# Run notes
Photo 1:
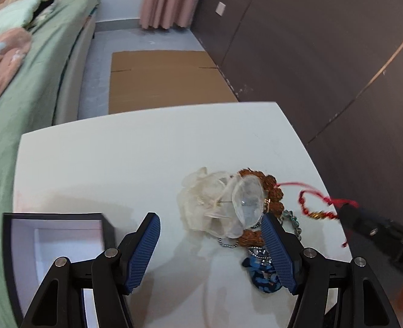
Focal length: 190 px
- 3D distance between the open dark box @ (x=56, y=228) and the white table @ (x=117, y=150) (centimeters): 11
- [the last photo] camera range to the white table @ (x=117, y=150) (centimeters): 20
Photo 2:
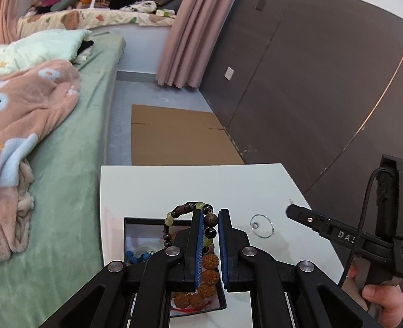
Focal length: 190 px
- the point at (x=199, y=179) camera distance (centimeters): 35
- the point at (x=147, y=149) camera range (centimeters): 100
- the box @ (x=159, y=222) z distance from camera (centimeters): 21
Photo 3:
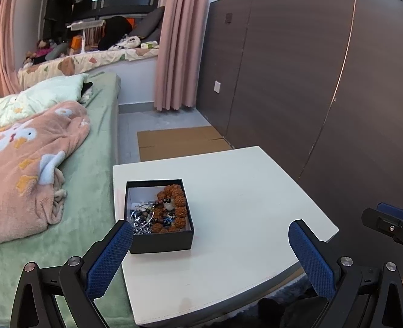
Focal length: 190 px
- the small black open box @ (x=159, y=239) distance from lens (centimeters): 25
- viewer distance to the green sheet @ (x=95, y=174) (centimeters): 41
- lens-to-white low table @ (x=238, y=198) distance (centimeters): 40
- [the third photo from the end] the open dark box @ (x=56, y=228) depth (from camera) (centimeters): 13
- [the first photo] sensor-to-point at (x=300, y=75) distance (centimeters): 59
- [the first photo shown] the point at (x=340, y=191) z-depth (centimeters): 52
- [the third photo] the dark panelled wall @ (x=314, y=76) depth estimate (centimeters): 65
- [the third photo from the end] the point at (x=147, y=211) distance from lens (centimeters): 18
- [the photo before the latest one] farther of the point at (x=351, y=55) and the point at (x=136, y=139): point at (x=136, y=139)
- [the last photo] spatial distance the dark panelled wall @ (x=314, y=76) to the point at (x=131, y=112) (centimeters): 165
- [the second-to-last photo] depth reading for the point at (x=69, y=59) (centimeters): 46
